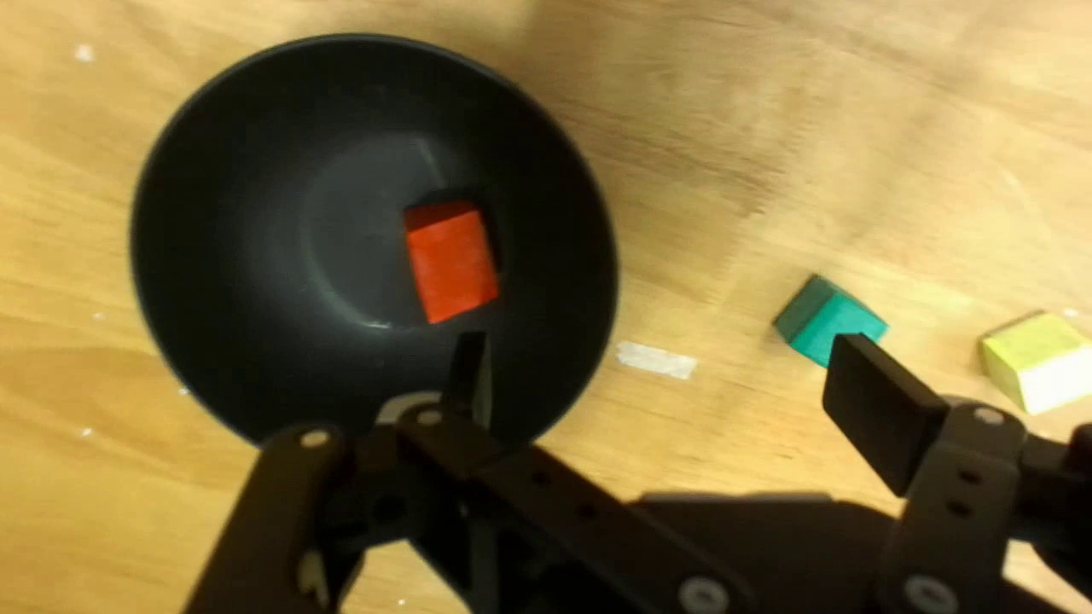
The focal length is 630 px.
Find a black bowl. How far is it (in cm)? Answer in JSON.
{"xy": [213, 247], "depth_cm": 25.6}
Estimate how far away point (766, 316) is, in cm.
30.6
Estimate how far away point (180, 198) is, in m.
0.236
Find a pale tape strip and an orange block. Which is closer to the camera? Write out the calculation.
Pale tape strip: pixel (656, 359), depth: about 31.4 cm
Orange block: pixel (455, 268), depth: about 26.4 cm
Compare the depths: 26.4 < 31.4
Answer: orange block
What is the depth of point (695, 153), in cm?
27.2
